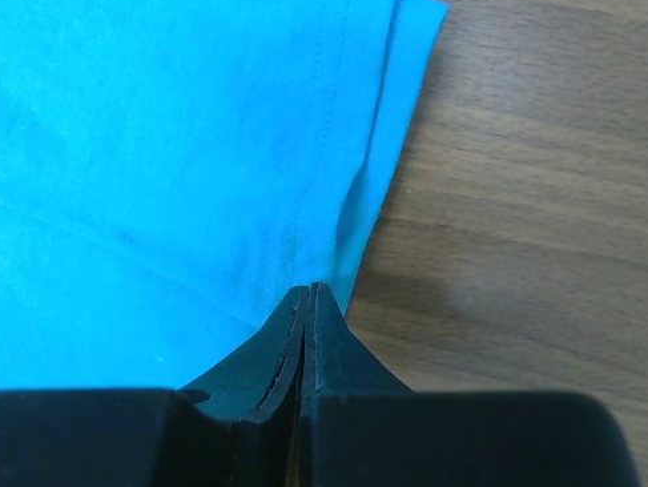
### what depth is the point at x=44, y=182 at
6.7 inches.

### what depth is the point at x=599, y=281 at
6.3 inches.

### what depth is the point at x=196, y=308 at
6.9 inches.

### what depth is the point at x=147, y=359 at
7.2 inches.

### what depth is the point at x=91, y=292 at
7.1 inches.

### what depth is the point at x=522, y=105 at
5.9 inches.

